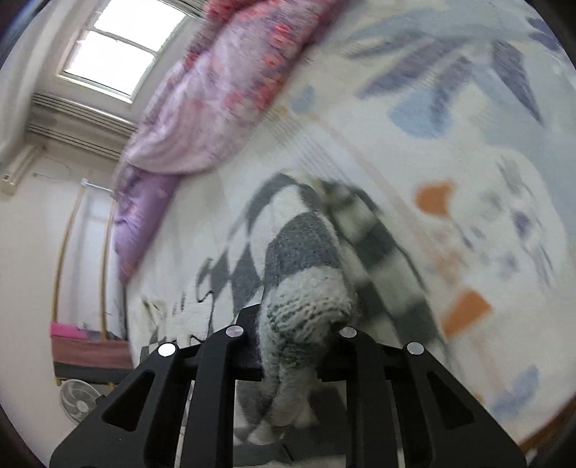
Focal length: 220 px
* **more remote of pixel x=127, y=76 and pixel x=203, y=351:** pixel x=127, y=76
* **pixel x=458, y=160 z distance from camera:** 0.152 meters
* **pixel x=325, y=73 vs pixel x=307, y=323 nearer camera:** pixel x=307, y=323
